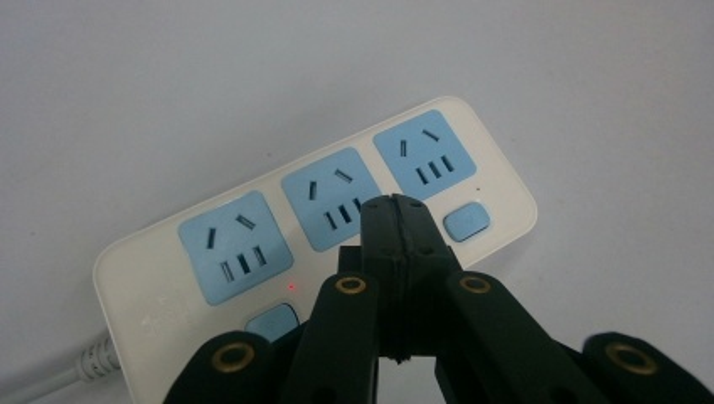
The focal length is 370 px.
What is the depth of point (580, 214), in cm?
18.5
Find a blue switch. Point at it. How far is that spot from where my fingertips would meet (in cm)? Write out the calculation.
Where the fingertips would meet: at (388, 226), depth: about 11.4 cm
Blue switch: at (467, 221), depth: about 14.8 cm
Ahead = object depth - fingertip depth = 14.8 - 11.4 = 3.4 cm
Right of the fingertips: about 3.5 cm
Down from the fingertips: about 0.0 cm
Straight-line distance = sqrt(ahead^2 + right^2 + down^2) = sqrt(3.4^2 + 3.5^2 + 0.0^2) = 4.9 cm
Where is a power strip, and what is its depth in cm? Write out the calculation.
Pixel: (219, 271)
Opposite edges: (111, 332), (506, 158)
Span in pixels = sqrt((506 - 111)^2 + (332 - 158)^2) = 432 px
True span: about 16.6 cm
Depth = focal length * true span / span in pixels = 370 * 16.6 / 432 = 14.2 cm
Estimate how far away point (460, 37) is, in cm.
21.3
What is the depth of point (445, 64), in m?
0.206
